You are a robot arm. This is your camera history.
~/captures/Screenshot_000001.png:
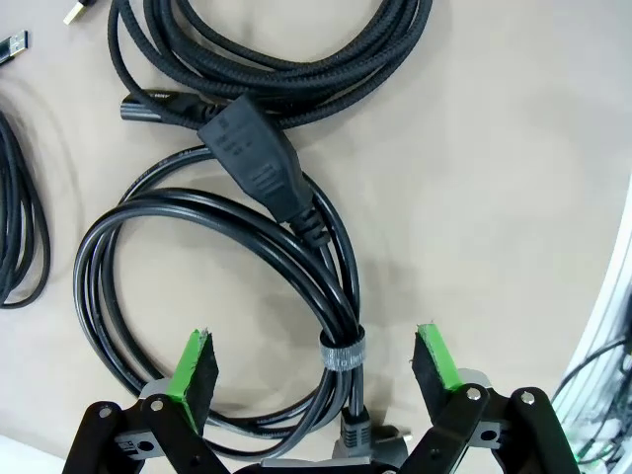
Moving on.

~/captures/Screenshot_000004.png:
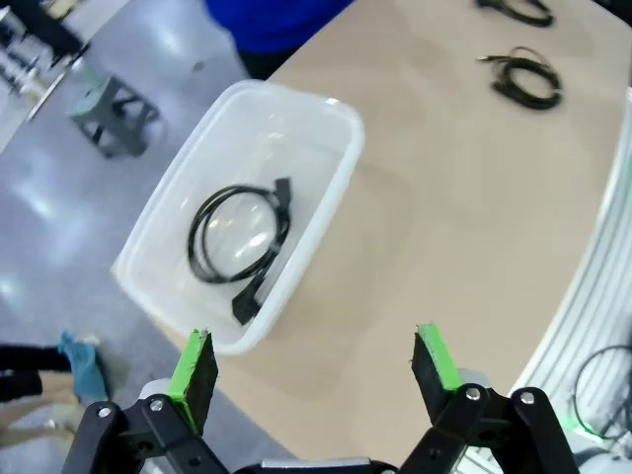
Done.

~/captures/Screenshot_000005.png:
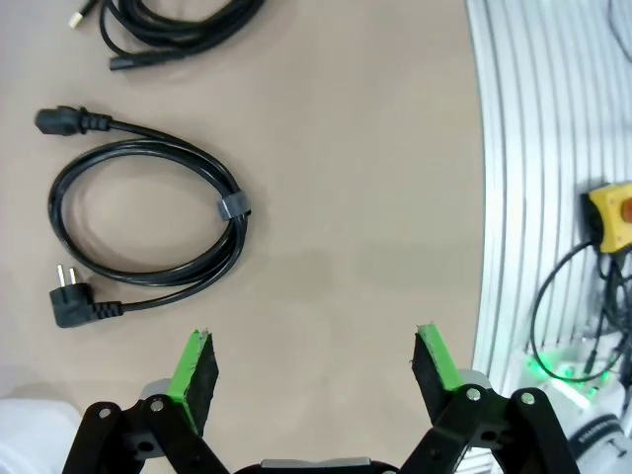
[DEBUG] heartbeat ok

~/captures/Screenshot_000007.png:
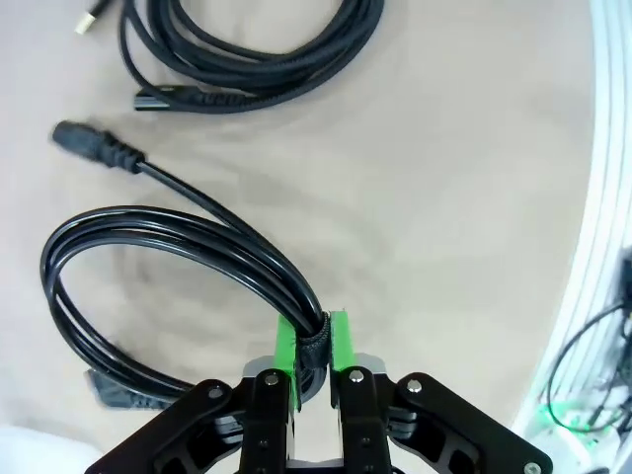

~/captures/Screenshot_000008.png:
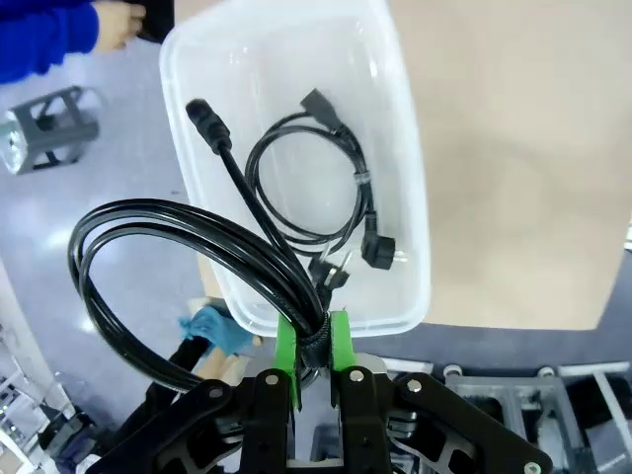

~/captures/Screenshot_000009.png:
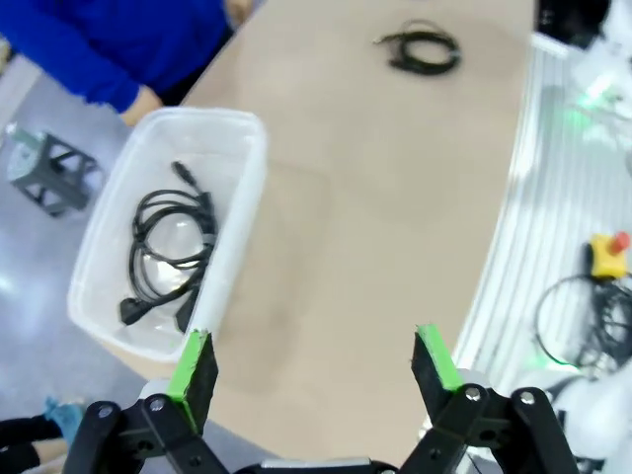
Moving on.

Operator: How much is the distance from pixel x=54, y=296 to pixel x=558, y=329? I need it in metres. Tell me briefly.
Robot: Roughly 2.134 m.
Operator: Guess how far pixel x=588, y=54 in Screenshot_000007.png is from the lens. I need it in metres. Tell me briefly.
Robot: Estimated at 0.151 m.
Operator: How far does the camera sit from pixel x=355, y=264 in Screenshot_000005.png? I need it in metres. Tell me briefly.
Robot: Somewhere near 0.246 m.
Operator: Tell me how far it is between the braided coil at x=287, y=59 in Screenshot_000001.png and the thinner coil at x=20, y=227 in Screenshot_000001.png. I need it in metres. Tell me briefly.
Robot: Around 0.163 m.
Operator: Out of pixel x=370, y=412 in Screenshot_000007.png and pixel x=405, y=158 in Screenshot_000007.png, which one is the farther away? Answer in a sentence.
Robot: The farther one is pixel x=405, y=158 in Screenshot_000007.png.
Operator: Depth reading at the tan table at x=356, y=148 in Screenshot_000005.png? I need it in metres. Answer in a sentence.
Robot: That's 0.231 m.
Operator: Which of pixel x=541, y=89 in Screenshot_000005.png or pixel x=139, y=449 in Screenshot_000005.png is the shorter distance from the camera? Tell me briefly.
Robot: pixel x=139, y=449 in Screenshot_000005.png
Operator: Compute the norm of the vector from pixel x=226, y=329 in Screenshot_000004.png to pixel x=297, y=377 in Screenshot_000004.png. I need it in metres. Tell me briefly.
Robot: Around 0.113 m, point to point.
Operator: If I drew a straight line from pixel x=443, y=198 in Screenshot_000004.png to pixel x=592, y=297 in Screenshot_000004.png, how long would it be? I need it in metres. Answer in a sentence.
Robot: The distance is about 0.384 m.
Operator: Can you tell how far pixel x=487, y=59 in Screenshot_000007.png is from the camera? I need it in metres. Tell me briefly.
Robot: Somewhere near 0.157 m.
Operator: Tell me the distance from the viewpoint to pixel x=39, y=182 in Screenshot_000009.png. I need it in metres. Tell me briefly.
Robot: Somewhere near 1.395 m.
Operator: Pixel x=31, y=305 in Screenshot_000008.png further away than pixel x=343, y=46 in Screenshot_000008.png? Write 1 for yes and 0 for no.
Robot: 1
